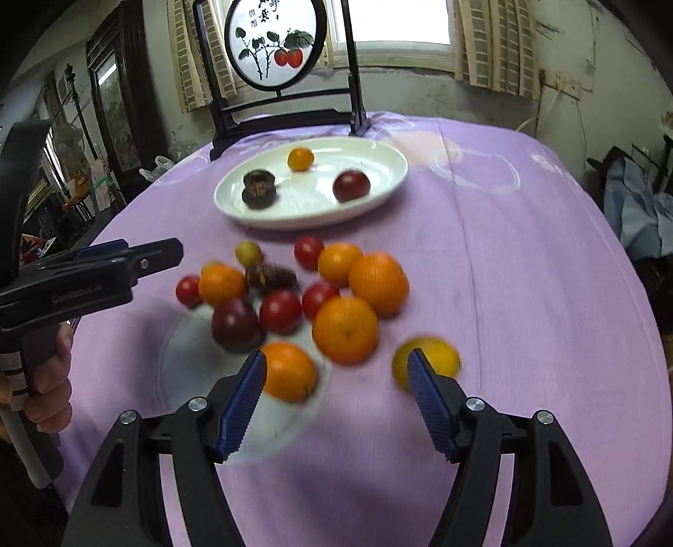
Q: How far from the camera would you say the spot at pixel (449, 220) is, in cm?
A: 25.8
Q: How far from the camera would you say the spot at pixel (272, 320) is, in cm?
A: 18.0
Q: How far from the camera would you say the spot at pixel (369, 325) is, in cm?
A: 15.7
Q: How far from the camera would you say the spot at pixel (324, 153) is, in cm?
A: 38.6
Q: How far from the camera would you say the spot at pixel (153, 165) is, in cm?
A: 117.0
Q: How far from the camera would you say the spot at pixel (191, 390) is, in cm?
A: 16.5
